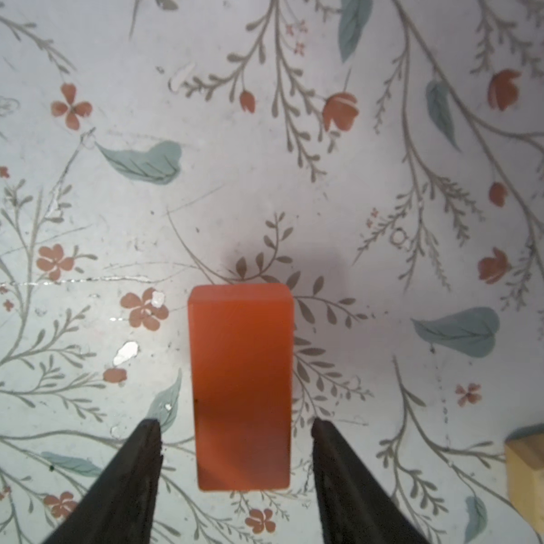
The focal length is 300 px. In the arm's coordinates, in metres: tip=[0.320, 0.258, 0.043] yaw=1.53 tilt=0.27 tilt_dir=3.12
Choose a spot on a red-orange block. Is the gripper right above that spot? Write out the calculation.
Red-orange block: at (240, 386)
Spot straight below the gripper: (233, 438)
Offset right in the picture ≈ 0.002 m
Offset up in the picture ≈ 0.018 m
Picture right, in the arm's axes = (cos(yaw), sin(yaw)) = (cos(1.53), sin(1.53)) = (0.041, 0.999)
Picture up, in the arm's axes = (-sin(yaw), cos(yaw)) = (-0.999, 0.041)
Move = offset right × picture right + offset up × picture up = 0.002 × (0.041, 0.999) + 0.018 × (-0.999, 0.041) = (-0.018, 0.003) m
Target = tip + move = (0.320, 0.258) + (-0.018, 0.003) = (0.302, 0.261) m
Length of the move = √((-0.018)² + 0.003²) = 0.018 m
Lined up (within 0.02 m)? 0.018 < 0.02, so yes
